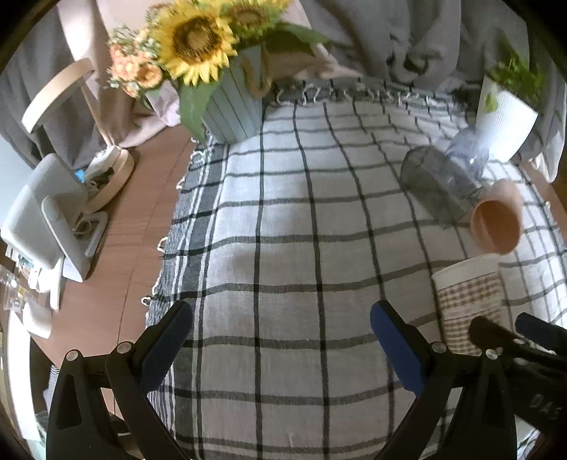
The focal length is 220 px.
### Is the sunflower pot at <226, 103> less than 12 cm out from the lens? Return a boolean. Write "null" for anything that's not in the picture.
false

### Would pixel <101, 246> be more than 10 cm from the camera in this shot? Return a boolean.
true

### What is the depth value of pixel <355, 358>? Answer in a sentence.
From the lens, pixel <355, 358> is about 16 cm away.

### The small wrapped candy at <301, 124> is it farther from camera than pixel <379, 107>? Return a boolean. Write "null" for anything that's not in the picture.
null

